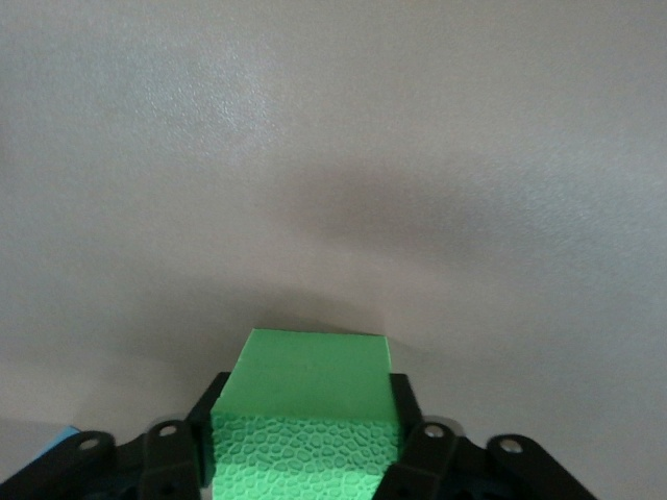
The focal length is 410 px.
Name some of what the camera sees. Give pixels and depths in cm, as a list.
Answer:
- green cube (306, 418): 12.4 cm

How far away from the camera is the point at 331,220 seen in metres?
0.17

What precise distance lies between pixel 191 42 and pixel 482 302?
6.26 inches

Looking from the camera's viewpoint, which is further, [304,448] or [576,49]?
[576,49]

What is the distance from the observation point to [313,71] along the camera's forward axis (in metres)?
0.15

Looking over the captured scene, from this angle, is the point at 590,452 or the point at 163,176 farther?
the point at 590,452

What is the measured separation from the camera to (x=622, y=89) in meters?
0.15

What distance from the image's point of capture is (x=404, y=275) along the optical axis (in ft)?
0.57

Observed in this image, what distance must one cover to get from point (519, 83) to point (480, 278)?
3.12 inches

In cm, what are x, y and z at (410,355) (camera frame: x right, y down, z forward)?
(3.3, 4.6, 18.3)

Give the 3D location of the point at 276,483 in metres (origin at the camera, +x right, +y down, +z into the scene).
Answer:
(-0.019, 0.072, 0.126)

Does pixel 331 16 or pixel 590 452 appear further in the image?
pixel 590 452

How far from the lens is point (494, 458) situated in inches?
3.98

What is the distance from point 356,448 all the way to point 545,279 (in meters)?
0.11

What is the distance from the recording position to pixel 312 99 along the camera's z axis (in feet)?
0.52

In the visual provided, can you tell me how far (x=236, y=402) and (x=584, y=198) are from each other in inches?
6.12

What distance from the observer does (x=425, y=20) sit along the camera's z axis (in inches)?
5.92

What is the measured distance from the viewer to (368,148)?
6.37 inches
